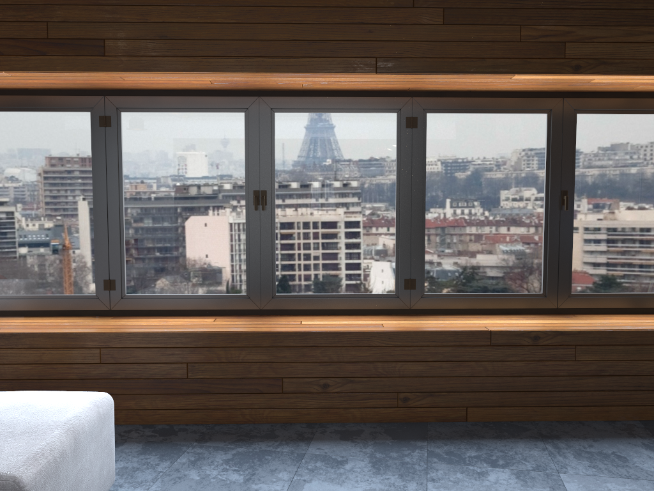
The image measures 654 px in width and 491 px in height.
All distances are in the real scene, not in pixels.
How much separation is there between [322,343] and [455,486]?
1.05 m

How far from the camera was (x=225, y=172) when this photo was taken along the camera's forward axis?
359 cm

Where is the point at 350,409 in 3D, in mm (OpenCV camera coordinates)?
(137, 940, 3228)

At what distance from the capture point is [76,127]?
3.55 metres

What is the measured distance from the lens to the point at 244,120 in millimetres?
3567

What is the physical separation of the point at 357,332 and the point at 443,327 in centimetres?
52

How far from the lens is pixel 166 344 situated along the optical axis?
3.18 m

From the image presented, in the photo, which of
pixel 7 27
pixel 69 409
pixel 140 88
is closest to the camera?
pixel 69 409

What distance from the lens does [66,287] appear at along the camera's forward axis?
11.9ft

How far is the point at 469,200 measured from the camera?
3633 mm

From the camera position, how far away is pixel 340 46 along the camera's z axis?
3.08 meters

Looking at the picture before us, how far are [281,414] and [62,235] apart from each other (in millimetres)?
1788

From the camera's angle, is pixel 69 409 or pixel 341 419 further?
pixel 341 419

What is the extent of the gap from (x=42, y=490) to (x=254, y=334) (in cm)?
150

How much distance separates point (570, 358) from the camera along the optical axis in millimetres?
3237

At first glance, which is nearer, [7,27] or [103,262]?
[7,27]

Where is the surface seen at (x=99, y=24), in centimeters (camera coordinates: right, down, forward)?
(-123, -118, 305)

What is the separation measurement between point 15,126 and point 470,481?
3.30 metres

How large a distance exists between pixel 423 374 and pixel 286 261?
1.11 metres

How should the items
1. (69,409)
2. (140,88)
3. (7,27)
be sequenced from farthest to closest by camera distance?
(140,88), (7,27), (69,409)

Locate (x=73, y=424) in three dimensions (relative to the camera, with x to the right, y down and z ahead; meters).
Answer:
(-0.93, 0.66, 2.09)

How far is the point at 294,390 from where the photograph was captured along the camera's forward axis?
321cm

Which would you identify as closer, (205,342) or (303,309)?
(205,342)
